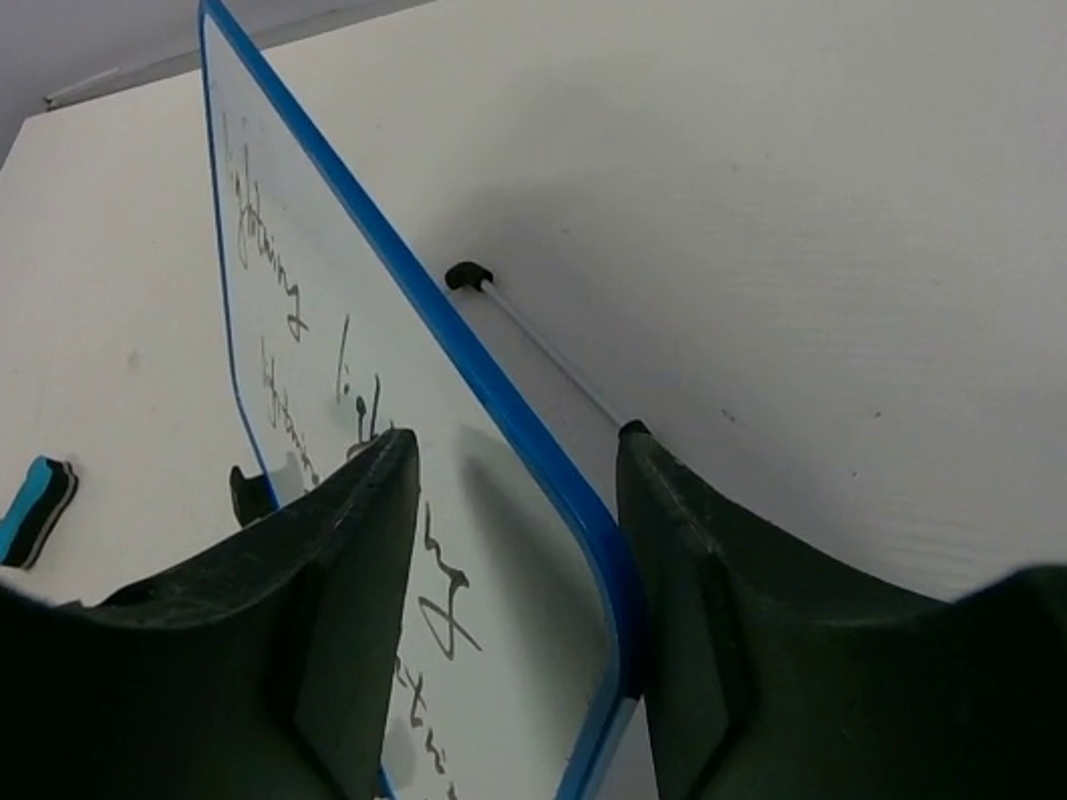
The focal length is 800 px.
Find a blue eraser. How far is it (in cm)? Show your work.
Position in the image: (19, 539)
Endpoints: (2, 565), (62, 462)
Size in pixels = sqrt((62 - 2)^2 + (565 - 462)^2) = 119 px
Real size: about 7.6 cm
Depth = focal length * real size / size in pixels = 800 * 7.6 / 119 = 51.1 cm
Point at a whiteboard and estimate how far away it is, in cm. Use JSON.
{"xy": [518, 676], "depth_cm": 15.5}
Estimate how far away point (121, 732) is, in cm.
5.0
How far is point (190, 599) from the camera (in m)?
0.071
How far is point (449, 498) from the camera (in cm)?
16.6
